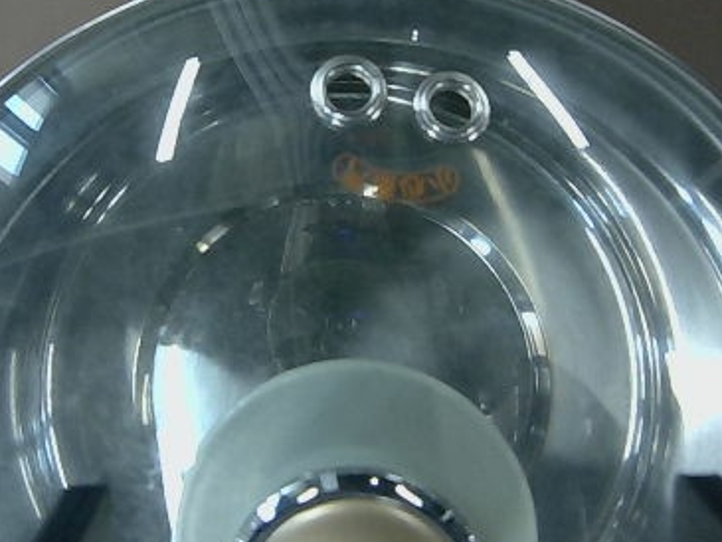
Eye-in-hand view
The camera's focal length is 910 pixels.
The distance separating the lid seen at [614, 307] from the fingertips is 11.4 cm.
